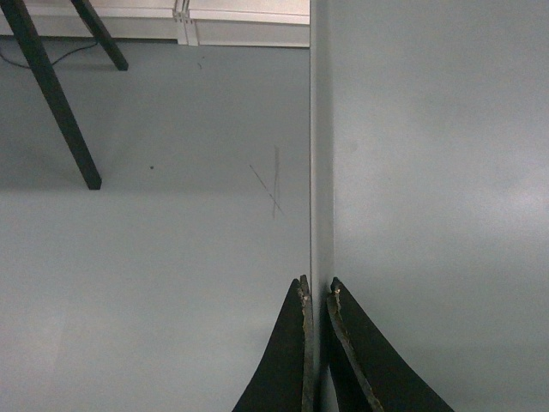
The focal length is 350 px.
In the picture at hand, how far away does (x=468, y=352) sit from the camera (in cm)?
9.9

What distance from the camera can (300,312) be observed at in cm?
7.8

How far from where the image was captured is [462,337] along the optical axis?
101 mm

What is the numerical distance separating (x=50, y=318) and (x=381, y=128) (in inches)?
41.47

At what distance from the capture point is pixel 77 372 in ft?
2.764

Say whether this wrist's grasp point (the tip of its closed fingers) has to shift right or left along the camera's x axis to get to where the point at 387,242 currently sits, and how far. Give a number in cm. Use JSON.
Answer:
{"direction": "right", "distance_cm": 2.4}

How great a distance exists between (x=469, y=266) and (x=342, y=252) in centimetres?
3.8

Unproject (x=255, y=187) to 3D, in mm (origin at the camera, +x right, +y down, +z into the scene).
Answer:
(-87, -79, 1086)

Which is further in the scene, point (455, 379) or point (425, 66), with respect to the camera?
point (425, 66)

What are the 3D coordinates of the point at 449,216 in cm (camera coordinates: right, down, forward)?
(5.3, 0.1, 11.1)

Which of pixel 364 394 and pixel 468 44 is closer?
pixel 364 394

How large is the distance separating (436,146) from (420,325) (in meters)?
0.061

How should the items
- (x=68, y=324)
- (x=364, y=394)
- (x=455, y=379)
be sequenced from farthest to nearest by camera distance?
1. (x=68, y=324)
2. (x=455, y=379)
3. (x=364, y=394)

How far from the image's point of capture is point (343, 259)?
0.113 meters

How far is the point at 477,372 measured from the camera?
96mm

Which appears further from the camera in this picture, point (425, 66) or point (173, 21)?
point (173, 21)

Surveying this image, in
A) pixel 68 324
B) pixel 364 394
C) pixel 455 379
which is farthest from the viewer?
pixel 68 324

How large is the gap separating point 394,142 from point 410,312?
0.056 meters

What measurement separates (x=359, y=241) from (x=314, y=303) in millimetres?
33

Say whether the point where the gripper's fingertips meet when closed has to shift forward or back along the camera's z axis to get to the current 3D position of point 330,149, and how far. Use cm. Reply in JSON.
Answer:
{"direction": "forward", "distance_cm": 2.5}

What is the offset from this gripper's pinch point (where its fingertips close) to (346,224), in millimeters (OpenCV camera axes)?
(12, -19, 16)

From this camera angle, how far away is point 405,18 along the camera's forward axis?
132mm

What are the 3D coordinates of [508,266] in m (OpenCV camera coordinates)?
(0.073, 0.017, 0.112)

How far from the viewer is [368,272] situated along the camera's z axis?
10.5 cm

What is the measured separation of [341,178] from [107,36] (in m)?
1.311

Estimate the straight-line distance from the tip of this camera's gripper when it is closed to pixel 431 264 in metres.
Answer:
0.036

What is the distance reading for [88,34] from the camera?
4.306ft
